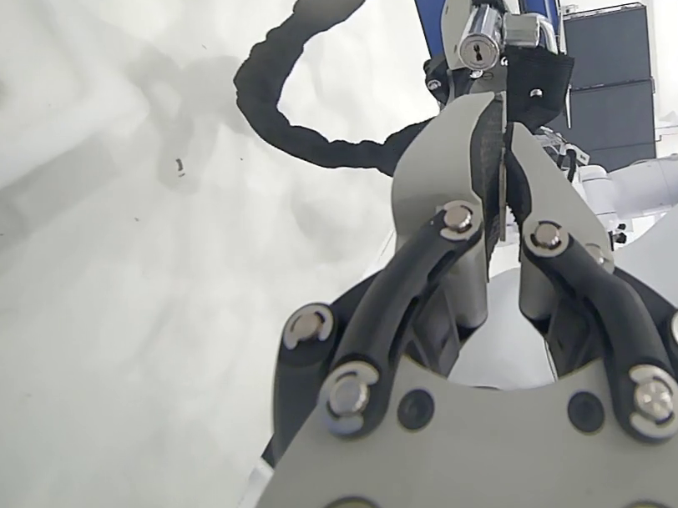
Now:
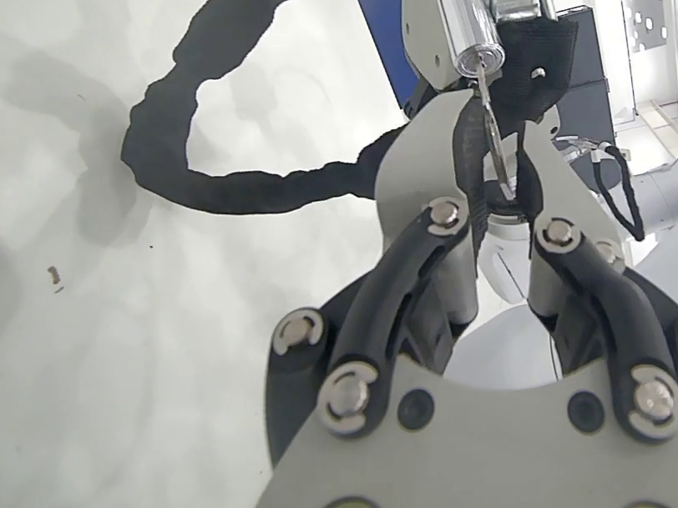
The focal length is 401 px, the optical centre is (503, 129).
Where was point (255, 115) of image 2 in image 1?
[312, 72]
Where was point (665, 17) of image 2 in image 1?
out of view
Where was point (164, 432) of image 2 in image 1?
[224, 287]
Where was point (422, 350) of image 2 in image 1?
on the gripper
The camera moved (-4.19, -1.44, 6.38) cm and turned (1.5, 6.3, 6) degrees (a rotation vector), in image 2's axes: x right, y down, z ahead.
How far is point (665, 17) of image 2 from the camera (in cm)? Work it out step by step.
Match in image 1: out of view, so can't triangulate
Estimated depth ≈ 692.5 cm
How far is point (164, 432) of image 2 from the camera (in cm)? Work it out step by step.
Match in image 1: (224, 287)
Lens distortion: too large to triangulate
Estimated depth ≈ 19.1 cm
